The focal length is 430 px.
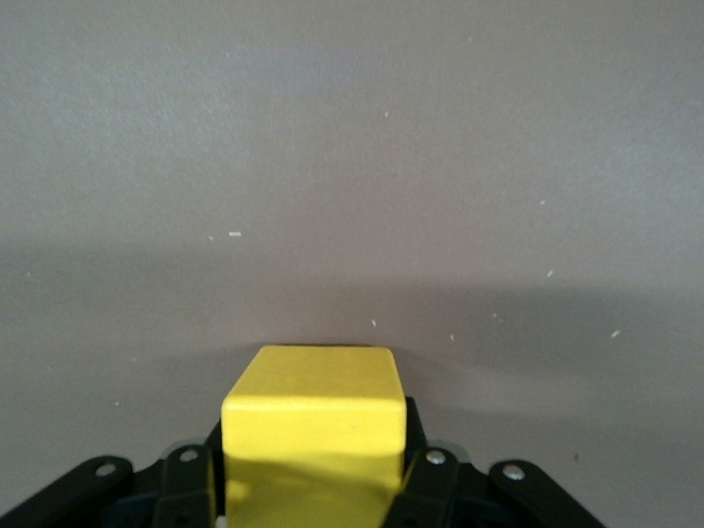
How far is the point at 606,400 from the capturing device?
0.17m

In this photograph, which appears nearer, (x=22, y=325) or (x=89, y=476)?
(x=89, y=476)

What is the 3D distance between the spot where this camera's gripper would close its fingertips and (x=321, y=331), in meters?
0.03

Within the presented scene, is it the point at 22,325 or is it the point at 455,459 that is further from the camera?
the point at 22,325

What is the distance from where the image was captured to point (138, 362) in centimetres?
16.8

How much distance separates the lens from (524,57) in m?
0.15

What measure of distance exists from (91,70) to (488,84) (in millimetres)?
144

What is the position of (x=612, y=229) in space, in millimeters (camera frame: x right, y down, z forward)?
(96, -14, 157)

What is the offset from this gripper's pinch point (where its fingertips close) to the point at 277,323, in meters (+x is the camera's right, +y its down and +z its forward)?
(-0.019, -0.037, 0.000)

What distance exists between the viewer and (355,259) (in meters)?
0.16

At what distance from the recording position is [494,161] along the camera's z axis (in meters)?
0.15

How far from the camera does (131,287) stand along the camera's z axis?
0.16 m

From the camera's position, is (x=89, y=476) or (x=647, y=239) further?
(x=647, y=239)

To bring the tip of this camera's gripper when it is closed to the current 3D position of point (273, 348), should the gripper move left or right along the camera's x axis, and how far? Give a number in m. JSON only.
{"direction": "left", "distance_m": 0.020}

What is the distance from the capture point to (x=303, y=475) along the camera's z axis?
11.5 cm

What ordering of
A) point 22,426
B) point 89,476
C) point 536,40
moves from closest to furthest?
point 89,476 < point 536,40 < point 22,426

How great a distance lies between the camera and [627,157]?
15.3cm

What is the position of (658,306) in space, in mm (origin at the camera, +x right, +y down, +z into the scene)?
(115, 15, 160)

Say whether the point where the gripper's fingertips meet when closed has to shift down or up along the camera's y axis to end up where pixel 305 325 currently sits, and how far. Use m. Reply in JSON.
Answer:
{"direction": "up", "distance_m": 0.037}

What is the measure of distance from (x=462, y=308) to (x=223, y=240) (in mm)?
94

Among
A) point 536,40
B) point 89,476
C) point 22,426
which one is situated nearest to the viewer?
point 89,476

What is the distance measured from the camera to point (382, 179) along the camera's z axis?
15.6cm

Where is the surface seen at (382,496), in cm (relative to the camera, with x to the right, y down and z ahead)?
(0.8, 6.3, 11.6)

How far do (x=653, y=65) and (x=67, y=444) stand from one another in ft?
0.88

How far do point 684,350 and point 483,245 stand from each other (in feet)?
0.29

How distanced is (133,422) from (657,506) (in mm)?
214
